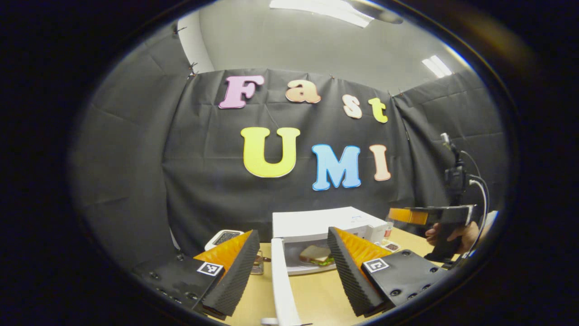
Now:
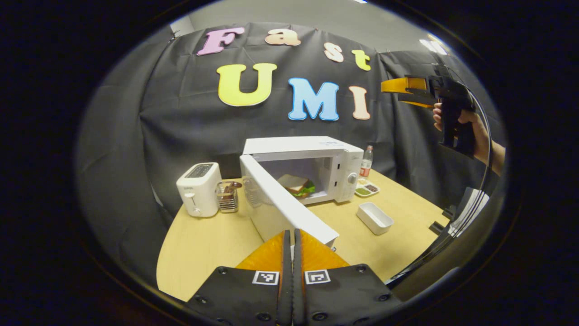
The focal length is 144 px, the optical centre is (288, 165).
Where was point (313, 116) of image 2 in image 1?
[336, 185]
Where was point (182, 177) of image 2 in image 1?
[209, 243]
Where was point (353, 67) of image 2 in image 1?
[371, 121]
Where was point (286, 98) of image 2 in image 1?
[310, 167]
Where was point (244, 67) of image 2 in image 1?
[268, 131]
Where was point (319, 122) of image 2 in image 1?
[342, 190]
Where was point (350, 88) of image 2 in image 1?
[370, 147]
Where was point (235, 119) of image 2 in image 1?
[261, 189]
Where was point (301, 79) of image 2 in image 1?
[324, 145]
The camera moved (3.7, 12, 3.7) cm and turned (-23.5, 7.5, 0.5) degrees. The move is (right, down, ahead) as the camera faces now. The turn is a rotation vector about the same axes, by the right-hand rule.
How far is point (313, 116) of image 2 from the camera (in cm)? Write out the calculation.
In image 1: (336, 185)
Lens distortion: too large to triangulate
Depth ≈ 89.0 cm
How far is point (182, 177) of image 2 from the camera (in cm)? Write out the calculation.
In image 1: (209, 243)
Lens distortion: too large to triangulate
Depth ≈ 43.6 cm
